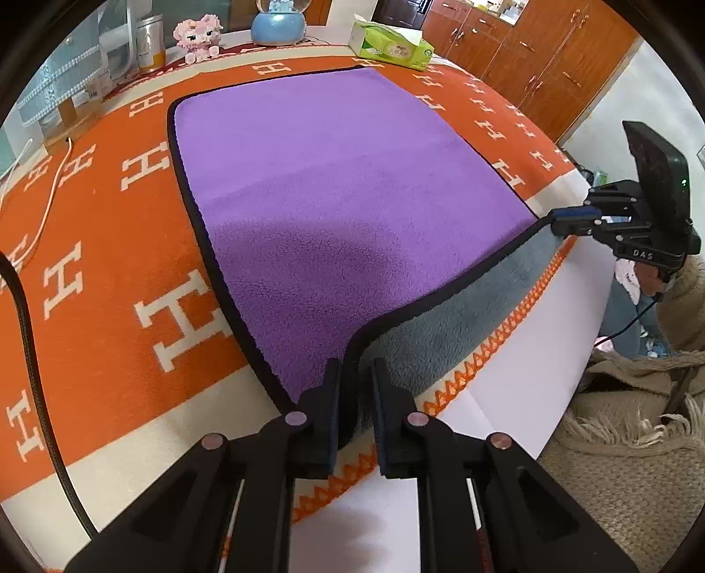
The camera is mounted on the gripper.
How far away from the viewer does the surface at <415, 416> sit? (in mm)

78

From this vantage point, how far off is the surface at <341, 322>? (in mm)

141

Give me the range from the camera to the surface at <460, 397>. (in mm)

144

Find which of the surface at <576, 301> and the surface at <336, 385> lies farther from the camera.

surface at <576, 301>

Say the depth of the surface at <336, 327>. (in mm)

139

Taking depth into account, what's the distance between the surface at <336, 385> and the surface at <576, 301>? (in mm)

269

